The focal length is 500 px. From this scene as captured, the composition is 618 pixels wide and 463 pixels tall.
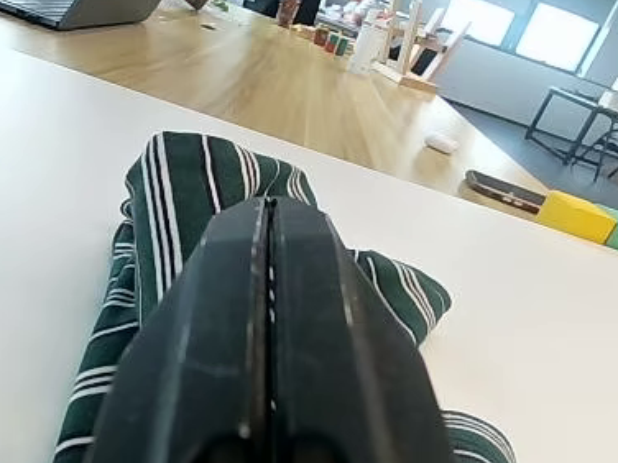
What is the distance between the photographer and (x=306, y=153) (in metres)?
0.494

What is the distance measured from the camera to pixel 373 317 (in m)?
0.067

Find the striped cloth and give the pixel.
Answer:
[170,215]

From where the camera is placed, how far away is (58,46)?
0.540 metres

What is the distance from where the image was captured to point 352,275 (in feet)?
0.232

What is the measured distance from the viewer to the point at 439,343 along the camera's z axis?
0.295 metres

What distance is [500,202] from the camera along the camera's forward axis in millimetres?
673
